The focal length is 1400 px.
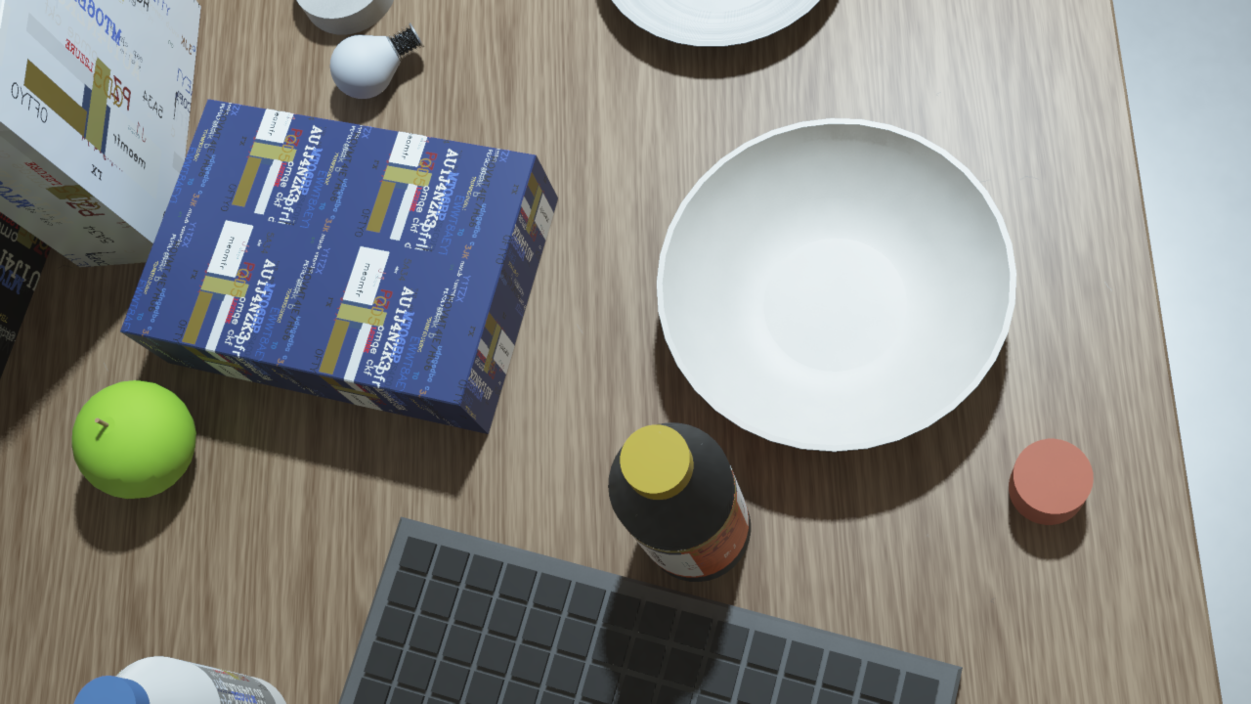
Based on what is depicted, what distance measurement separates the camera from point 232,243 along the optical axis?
77.2 centimetres

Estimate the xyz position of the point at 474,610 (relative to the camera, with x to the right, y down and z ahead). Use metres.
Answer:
(-0.078, 0.134, 0.726)

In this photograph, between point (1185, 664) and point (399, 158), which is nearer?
point (1185, 664)

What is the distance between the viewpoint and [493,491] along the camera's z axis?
0.763 meters

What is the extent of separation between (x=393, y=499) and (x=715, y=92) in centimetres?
29.7

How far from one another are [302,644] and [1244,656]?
869 mm

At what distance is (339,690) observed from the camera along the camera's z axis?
0.742 metres

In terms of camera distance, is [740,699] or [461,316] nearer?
[740,699]

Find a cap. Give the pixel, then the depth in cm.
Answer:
[1050,481], 68.7 cm

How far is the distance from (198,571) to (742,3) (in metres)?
0.450

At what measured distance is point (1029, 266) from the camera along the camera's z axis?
752mm

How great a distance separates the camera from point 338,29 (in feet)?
2.845

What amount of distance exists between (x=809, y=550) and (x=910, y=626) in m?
0.063

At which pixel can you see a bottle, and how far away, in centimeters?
(680,501), 61.2 centimeters

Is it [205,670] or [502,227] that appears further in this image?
[502,227]

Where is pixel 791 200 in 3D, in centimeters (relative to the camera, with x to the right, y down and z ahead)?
(9.1, -8.3, 77.4)

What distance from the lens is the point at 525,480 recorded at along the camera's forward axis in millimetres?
762

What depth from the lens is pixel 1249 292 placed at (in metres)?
1.332

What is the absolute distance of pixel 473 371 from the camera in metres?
0.729
